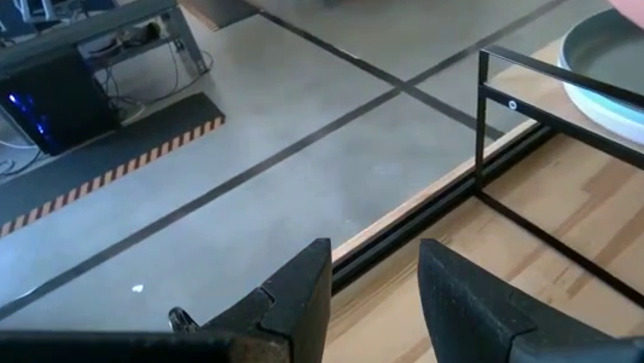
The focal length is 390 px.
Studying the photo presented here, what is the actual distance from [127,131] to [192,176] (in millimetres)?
795

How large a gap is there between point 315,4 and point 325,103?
1639mm

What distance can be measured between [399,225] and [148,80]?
291.8 cm

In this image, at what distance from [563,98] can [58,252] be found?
2129 mm

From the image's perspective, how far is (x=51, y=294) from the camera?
5.468 ft

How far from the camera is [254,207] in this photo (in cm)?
177.4

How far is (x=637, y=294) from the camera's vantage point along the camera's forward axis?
314 mm

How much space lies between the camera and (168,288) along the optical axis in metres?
1.55

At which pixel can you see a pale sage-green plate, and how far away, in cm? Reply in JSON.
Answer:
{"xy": [632, 64], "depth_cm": 30.0}

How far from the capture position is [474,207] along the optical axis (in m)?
0.42

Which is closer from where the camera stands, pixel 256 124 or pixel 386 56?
pixel 256 124

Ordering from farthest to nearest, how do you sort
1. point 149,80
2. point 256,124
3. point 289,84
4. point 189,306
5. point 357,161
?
point 149,80 > point 289,84 > point 256,124 > point 357,161 > point 189,306

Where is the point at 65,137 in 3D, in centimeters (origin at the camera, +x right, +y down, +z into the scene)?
(-157.2, -27.0, 248.7)

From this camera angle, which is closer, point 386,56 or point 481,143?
point 481,143

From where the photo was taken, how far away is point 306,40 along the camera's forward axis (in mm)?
2985

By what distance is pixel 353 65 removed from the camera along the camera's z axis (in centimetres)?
254.9

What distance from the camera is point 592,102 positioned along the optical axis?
25.4 cm

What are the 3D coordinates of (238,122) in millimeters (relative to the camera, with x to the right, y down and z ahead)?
(-484, -342, 2330)
